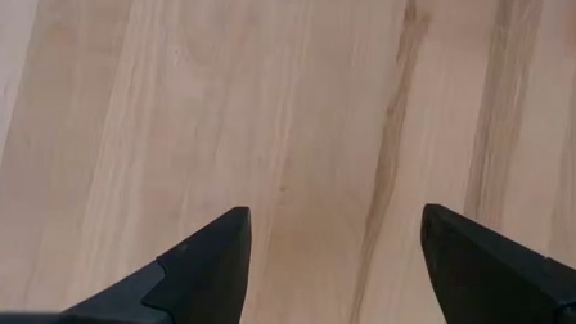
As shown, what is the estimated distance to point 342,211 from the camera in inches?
8.19

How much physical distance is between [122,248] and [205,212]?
0.145ft

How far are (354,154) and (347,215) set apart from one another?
0.100 ft

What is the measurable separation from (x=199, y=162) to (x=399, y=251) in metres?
0.109

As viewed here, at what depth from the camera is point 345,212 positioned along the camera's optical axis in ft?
0.683

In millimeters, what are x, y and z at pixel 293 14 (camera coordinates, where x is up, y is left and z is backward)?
(76, -3, -213)

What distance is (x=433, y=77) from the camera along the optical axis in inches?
8.32

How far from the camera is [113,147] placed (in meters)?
0.210

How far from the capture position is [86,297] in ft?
0.676

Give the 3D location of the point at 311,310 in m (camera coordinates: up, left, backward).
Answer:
(-0.073, -0.012, -0.206)

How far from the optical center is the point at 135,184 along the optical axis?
20.9 centimetres

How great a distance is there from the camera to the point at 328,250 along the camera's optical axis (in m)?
0.207

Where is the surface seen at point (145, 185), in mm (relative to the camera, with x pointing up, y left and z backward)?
(-12, 71, -209)

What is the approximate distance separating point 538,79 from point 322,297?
15.8cm

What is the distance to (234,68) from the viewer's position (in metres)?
0.212

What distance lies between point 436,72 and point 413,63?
1.3 centimetres

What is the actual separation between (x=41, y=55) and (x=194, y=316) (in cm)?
19.9

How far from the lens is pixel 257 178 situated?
0.685 ft
